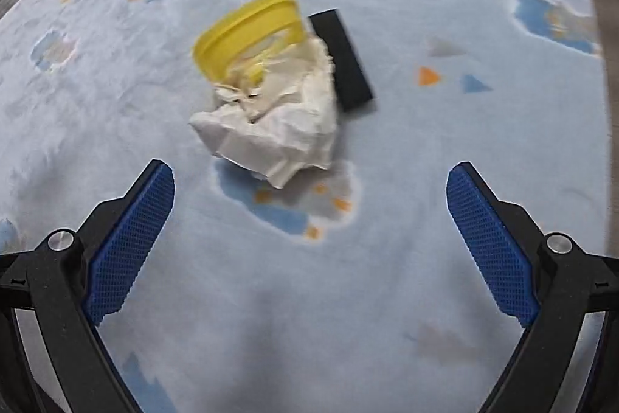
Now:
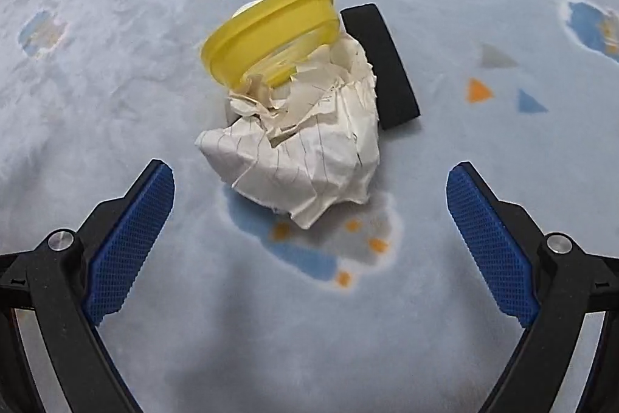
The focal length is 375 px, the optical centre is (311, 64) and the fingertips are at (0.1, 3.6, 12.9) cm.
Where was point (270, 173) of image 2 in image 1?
[247, 140]
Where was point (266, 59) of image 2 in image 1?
[245, 55]
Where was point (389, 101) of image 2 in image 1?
[348, 87]
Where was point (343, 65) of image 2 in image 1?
[308, 59]
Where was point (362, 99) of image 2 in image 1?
[321, 83]
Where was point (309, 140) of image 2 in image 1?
[278, 115]
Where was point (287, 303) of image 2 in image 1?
[267, 255]
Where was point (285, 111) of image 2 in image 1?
[261, 96]
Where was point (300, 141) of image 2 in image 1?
[272, 117]
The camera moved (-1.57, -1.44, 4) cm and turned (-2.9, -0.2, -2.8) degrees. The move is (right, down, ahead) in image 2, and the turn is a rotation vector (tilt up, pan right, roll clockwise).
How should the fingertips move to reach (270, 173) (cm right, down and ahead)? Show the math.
In image 1: (247, 140)
Lens distortion: small
Corrected for the turn = (247, 140) rotated by (2.9, 0.2, 2.8) degrees = (246, 117)
Disparity in y = 117 − 173 = -56 px
Pixels from centre = 117 − 64 = 53 px
Depth = (focal length × move down − pixels from centre × move ahead) / disparity = (375 × (-1.44) − 53 × 4) / (-56) = (-540 − 212) / (-56) = -752 / (-56) = 13.4 cm
Right of the camera = (x − centre x) × depth / focal length = (270 − 311) × 13.4 / 375 = -1.5 cm
Down from the camera = (y − centre y) × depth / focal length = (173 − 64) × 13.4 / 375 = 3.9 cm
Offset = (right, down, depth) − fingertips = (-1.5, 3.9, 13.4) − (0.1, 3.6, 12.9) = (-1.6, 0.3, 0.5) cm
Would closing now pinch that exact spot? yes
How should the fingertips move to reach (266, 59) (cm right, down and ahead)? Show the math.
In image 1: (245, 55)
Lens distortion: small
Corrected for the turn = (245, 55) rotated by (2.9, 0.2, 2.8) degrees = (247, 33)
Disparity in y = 33 − 59 = -26 px
Pixels from centre = 33 − 64 = -31 px
Depth = (focal length × move down − pixels from centre × move ahead) / disparity = (375 × (-1.44) − (-31) × 4) / (-26) = (-540 − (-124)) / (-26) = -416 / (-26) = 16.0 cm
Right of the camera = (x − centre x) × depth / focal length = (266 − 311) × 16.0 / 375 = -1.9 cm
Down from the camera = (y − centre y) × depth / focal length = (59 − 64) × 16.0 / 375 = -0.2 cm
Offset = (right, down, depth) − fingertips = (-1.9, -0.2, 16.0) − (0.1, 3.6, 12.9) = (-2.0, -3.8, 3.1) cm
Would closing now pinch that exact spot? no
